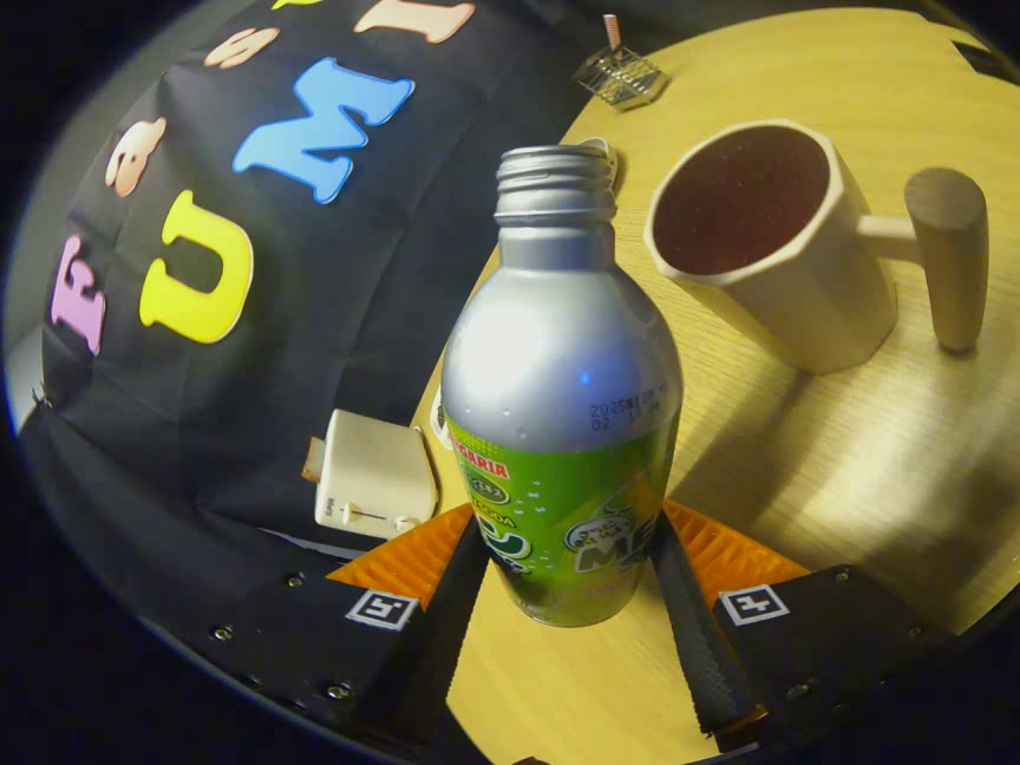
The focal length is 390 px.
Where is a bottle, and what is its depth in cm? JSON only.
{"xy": [560, 367], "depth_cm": 8.0}
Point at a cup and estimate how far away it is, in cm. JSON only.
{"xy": [801, 308], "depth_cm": 11.4}
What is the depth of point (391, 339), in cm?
70.7
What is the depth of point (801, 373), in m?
0.187
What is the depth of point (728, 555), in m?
0.099
